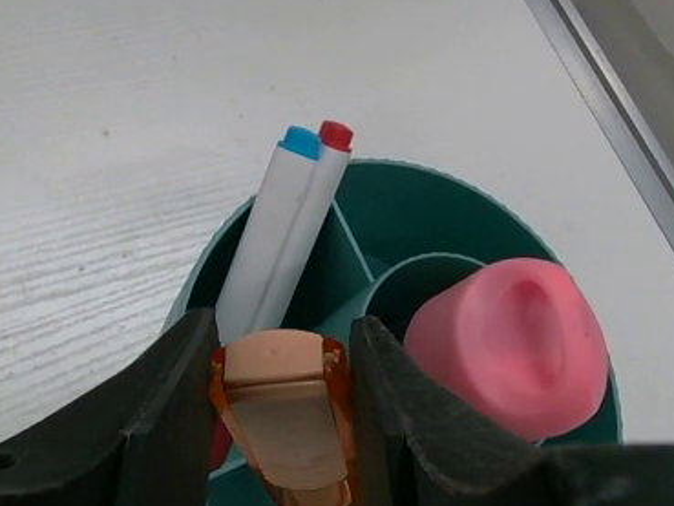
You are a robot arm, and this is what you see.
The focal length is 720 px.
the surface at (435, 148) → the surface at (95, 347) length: 203 millimeters
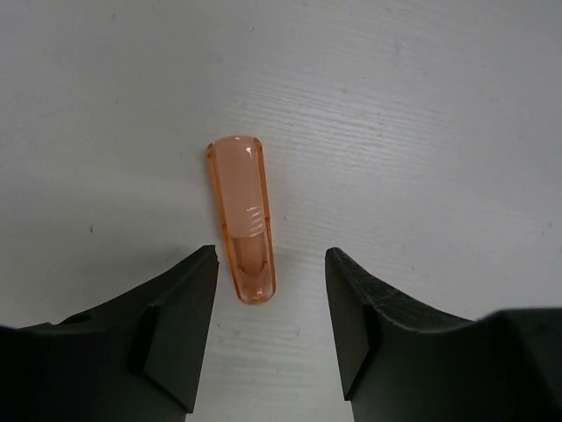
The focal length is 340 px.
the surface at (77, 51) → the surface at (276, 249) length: 137 millimeters
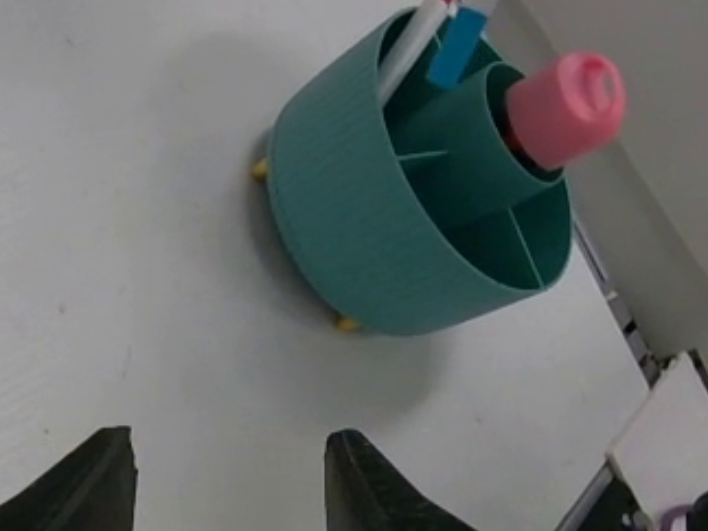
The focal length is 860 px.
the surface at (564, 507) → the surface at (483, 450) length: 83 millimeters
